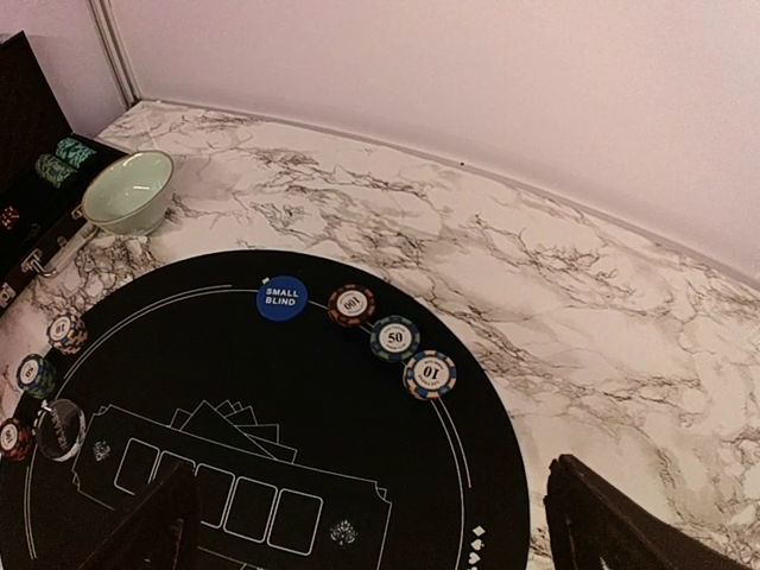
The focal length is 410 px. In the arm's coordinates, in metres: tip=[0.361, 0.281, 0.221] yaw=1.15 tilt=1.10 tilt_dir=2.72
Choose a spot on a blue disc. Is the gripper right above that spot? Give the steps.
Blue disc: at (283, 296)
Going straight down, the gripper lands at: (374, 527)
Offset right in the picture ≈ -0.081 m
Offset up in the picture ≈ 0.200 m
Picture right, in the arm's axes = (cos(yaw), sin(yaw)) = (cos(1.15), sin(1.15)) = (0.408, 0.913)
Picture up, in the arm's axes = (-sin(yaw), cos(yaw)) = (-0.913, 0.408)
Move = offset right × picture right + offset up × picture up = -0.081 × (0.408, 0.913) + 0.200 × (-0.913, 0.408) = (-0.216, 0.008) m
Goal = tip + move = (0.361, 0.281) + (-0.216, 0.008) = (0.145, 0.289) m
Distance to move = √((-0.216)² + 0.008²) = 0.216 m
Lined up (within 0.02 m)? 0.216 ≥ 0.02, so no
